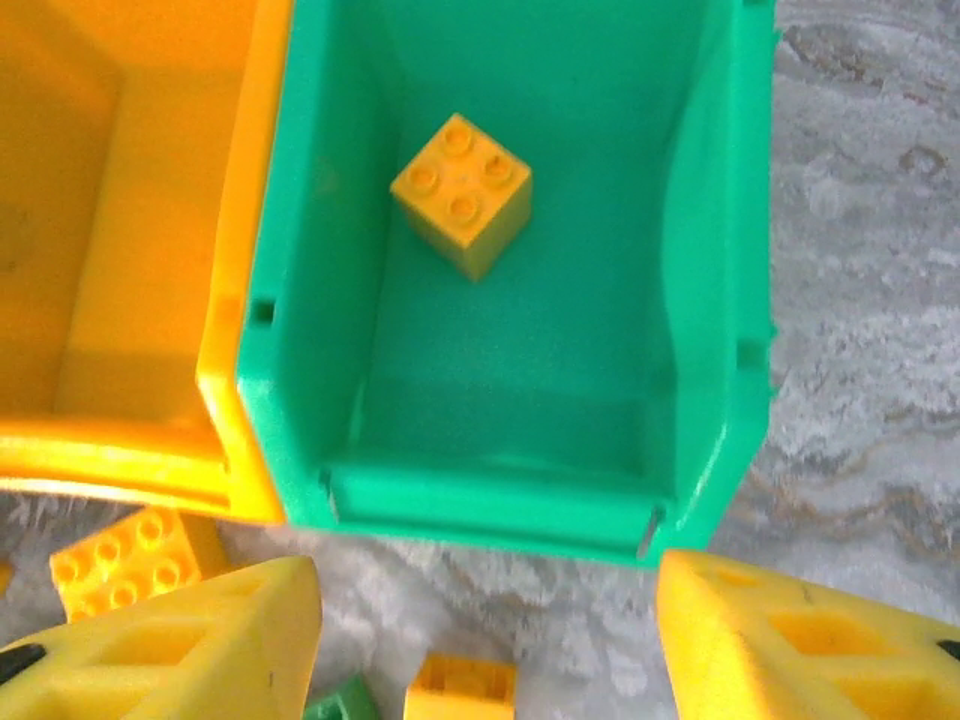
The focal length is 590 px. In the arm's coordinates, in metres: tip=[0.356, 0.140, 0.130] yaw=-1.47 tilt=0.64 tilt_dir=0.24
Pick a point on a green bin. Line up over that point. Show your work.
Green bin: pixel (600, 377)
Spot straight below the gripper: (516, 534)
Gap right in the image ≈ 0.029 m
Gap up in the image ≈ 0.050 m
Image right, in the arm's axes = (cos(yaw), sin(yaw)) = (cos(-1.47), sin(-1.47)) = (0.101, -0.995)
Image up, in the arm's axes = (-sin(yaw), cos(yaw)) = (0.995, 0.101)
Move = gap right × image right + gap up × image up = 0.029 × (0.101, -0.995) + 0.050 × (0.995, 0.101) = (0.053, -0.024) m
Goal = tip + move = (0.356, 0.140) + (0.053, -0.024) = (0.409, 0.116) m
Length of the move = √(0.053² + (-0.024)²) = 0.058 m
Already lined up (within 0.02 m)? 0.058 ≥ 0.02, so no
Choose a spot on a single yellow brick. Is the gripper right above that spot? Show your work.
Single yellow brick: pixel (462, 194)
Spot straight below the gripper: (516, 534)
Gap right in the image ≈ -0.013 m
Gap up in the image ≈ 0.101 m
Image right, in the arm's axes = (cos(yaw), sin(yaw)) = (cos(-1.47), sin(-1.47)) = (0.101, -0.995)
Image up, in the arm's axes = (-sin(yaw), cos(yaw)) = (0.995, 0.101)
Move = gap right × image right + gap up × image up = -0.013 × (0.101, -0.995) + 0.101 × (0.995, 0.101) = (0.099, 0.023) m
Goal = tip + move = (0.356, 0.140) + (0.099, 0.023) = (0.455, 0.163) m
Length of the move = √(0.099² + 0.023²) = 0.102 m
Lined up (within 0.02 m)? 0.102 ≥ 0.02, so no
